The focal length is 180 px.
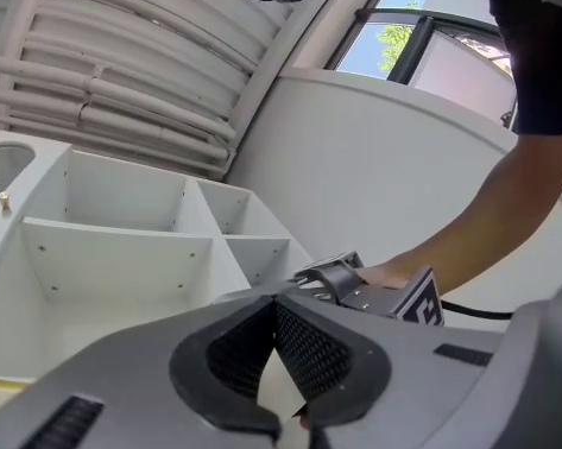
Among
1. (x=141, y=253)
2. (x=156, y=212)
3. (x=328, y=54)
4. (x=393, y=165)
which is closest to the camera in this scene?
(x=141, y=253)

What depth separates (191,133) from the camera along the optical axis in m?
1.318

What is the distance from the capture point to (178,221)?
62.7 centimetres

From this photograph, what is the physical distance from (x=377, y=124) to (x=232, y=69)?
1336mm

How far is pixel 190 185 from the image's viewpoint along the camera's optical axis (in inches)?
23.11

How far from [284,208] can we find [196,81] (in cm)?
129.8

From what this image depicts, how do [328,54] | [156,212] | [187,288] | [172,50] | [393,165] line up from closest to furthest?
[187,288] → [156,212] → [393,165] → [172,50] → [328,54]

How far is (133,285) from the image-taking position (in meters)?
0.363

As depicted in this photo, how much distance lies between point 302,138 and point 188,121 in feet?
2.546

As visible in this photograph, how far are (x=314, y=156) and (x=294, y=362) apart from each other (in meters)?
1.084

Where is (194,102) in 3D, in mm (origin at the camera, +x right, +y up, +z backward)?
(-746, 1034, -1229)

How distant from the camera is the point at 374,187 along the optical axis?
0.805 metres

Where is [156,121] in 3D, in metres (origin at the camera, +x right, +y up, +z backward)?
(-0.978, 0.783, -1.079)

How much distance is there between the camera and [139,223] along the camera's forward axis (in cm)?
59.1

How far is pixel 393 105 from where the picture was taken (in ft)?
2.352

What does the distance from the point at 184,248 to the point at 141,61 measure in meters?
1.536

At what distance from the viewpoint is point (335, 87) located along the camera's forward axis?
92.9 cm

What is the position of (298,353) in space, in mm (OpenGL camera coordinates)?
(10, -70, -88)

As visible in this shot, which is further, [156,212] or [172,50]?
[172,50]

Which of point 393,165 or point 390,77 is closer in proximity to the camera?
point 393,165

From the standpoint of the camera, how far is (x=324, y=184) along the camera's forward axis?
98.5 cm

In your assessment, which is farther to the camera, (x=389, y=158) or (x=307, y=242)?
(x=307, y=242)

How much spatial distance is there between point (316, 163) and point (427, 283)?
3.299 ft
